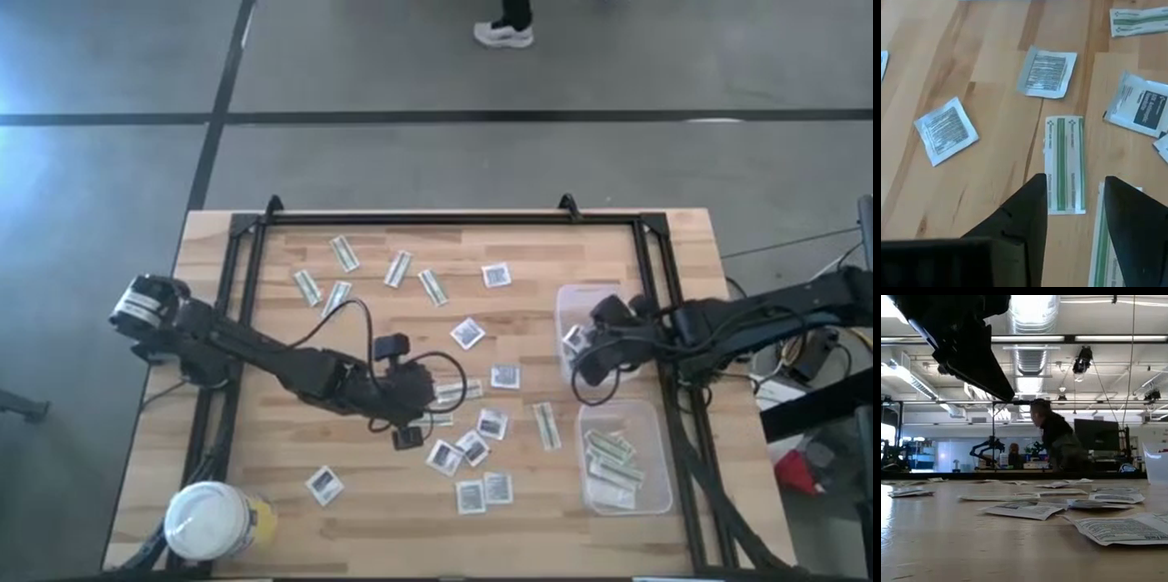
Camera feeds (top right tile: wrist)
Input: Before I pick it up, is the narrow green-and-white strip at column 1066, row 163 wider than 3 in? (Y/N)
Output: N.
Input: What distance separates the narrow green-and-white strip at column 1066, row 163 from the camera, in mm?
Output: Depth: 234 mm.
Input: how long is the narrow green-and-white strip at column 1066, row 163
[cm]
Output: Around 8.9 cm, longest side.
